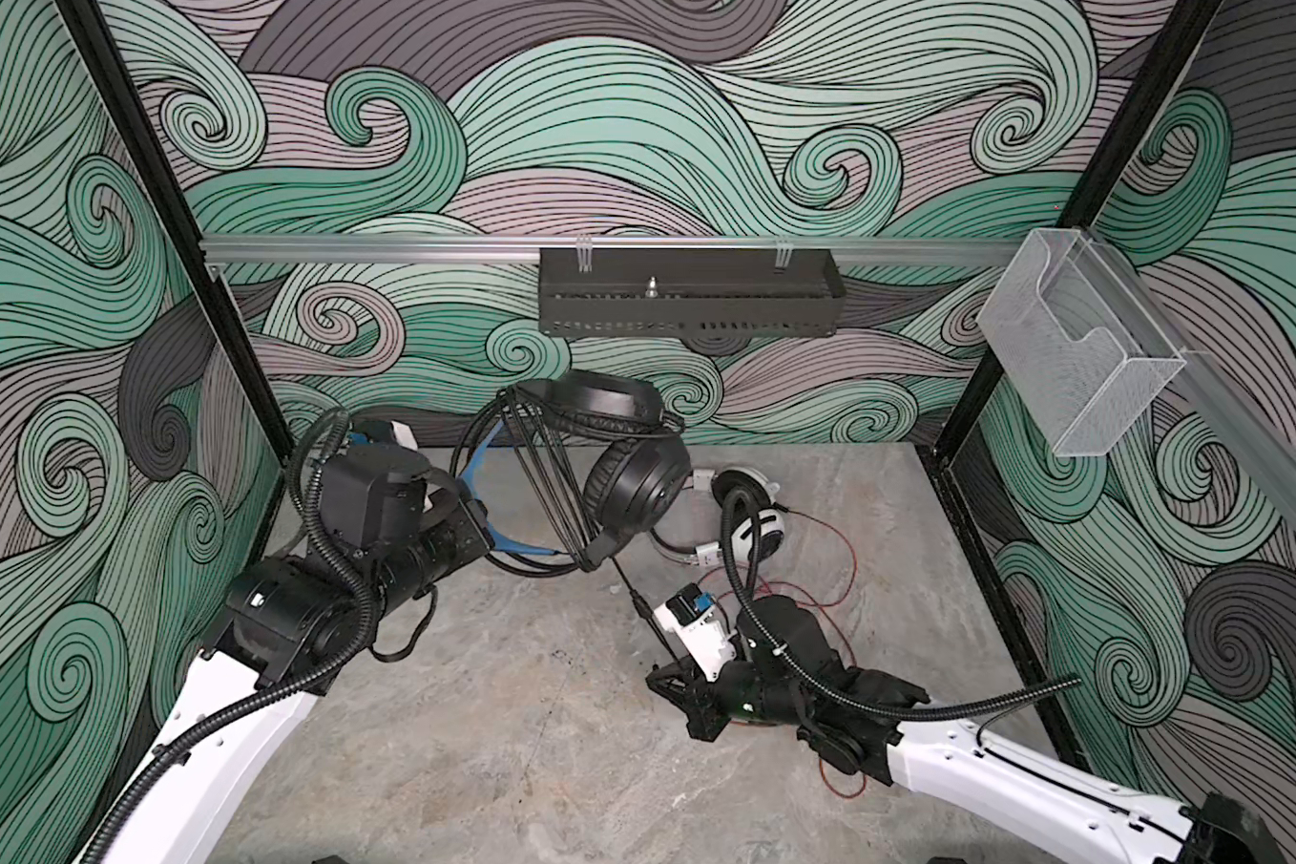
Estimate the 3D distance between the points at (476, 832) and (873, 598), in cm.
65.8
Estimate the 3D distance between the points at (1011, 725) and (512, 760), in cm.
65.7
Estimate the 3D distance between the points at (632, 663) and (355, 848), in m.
0.414
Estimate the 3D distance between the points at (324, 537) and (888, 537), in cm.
94.1
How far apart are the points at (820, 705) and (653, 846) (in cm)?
33.1
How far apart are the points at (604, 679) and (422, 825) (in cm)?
29.3
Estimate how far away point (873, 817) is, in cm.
84.2
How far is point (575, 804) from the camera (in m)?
0.851
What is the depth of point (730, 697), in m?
0.683
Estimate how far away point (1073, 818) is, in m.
0.458
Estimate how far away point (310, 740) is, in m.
0.901
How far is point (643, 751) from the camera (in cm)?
89.4
